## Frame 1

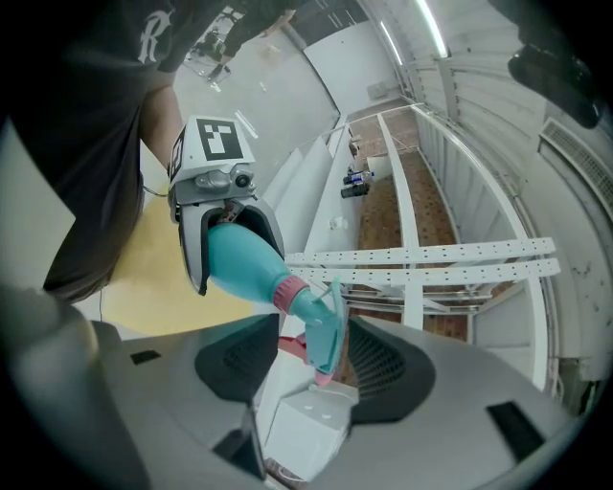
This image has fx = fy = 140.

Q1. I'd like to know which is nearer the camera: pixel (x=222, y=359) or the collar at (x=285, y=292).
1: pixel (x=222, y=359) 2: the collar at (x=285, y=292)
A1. 1

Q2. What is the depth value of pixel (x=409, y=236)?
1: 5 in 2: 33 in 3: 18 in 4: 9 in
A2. 3

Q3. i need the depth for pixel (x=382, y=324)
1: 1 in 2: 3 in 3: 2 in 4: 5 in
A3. 2

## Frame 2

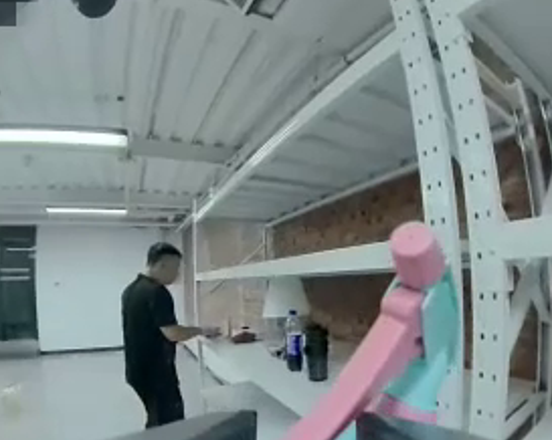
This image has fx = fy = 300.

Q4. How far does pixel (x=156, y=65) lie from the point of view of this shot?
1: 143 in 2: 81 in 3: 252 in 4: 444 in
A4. 2

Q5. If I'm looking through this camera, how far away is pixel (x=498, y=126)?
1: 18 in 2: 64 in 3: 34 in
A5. 3

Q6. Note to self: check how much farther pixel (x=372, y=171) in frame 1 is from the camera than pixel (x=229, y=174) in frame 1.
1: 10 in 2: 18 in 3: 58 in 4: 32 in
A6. 4

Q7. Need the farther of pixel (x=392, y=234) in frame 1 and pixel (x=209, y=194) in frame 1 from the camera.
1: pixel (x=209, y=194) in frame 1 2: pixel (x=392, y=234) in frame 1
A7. 2

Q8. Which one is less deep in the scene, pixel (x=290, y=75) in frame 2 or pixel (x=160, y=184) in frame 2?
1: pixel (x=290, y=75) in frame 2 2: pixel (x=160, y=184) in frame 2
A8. 1

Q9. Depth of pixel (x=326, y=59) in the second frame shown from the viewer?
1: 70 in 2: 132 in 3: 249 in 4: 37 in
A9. 1

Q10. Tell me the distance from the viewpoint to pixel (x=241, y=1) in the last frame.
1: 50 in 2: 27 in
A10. 1

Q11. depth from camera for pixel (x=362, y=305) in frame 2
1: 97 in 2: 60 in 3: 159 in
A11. 2

